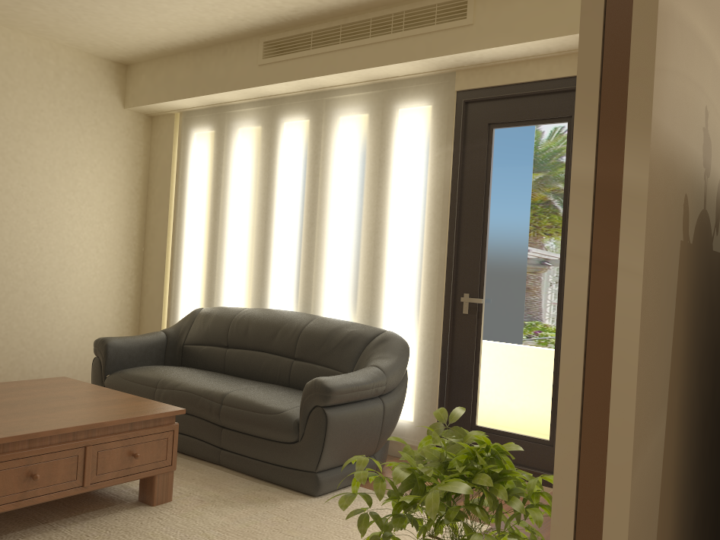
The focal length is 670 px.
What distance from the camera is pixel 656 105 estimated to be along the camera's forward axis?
3.09ft

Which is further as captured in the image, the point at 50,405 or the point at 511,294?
the point at 511,294

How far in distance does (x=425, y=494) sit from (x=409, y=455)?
0.28 feet

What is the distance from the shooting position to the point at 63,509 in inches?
130

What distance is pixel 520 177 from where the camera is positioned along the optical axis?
4.18 m

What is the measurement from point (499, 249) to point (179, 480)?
2.35m

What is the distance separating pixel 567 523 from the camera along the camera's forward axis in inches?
38.5

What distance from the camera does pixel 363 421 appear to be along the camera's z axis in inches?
153

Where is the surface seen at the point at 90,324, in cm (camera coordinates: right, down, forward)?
(-240, 48, 604)

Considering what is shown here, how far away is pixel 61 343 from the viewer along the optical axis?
5839mm

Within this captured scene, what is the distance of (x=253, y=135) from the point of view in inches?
219

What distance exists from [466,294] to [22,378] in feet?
12.3

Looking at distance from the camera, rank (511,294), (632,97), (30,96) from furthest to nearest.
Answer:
(30,96) → (511,294) → (632,97)

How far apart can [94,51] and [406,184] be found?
124 inches

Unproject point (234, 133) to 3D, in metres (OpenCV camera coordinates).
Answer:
(-1.05, -1.15, 5.69)

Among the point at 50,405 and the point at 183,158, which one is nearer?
the point at 50,405

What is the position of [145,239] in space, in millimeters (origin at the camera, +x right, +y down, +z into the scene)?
(-2030, -293, 6422)

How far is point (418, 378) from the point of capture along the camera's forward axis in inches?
177

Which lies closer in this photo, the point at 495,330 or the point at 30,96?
the point at 495,330

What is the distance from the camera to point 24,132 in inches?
217

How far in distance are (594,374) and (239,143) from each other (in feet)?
16.5

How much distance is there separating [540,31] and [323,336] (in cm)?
230

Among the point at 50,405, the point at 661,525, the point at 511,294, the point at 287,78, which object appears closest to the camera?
the point at 661,525
